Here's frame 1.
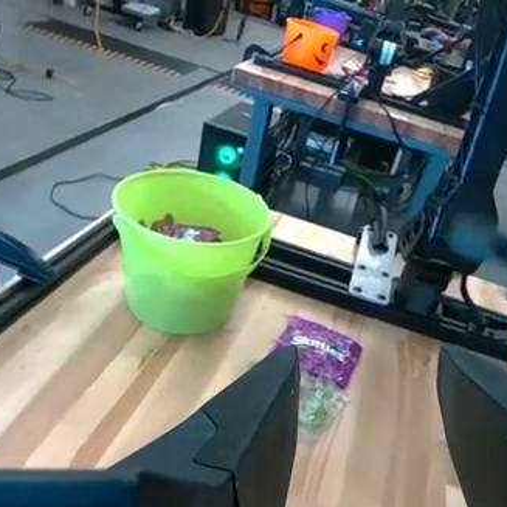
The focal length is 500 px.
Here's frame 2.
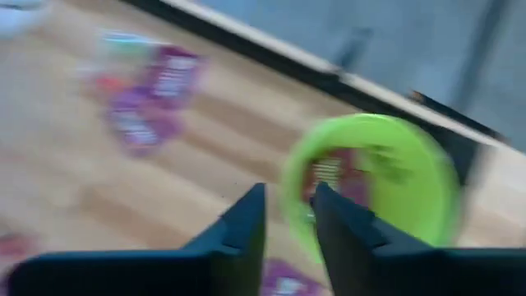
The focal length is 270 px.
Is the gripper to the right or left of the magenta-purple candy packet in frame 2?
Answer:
Right.
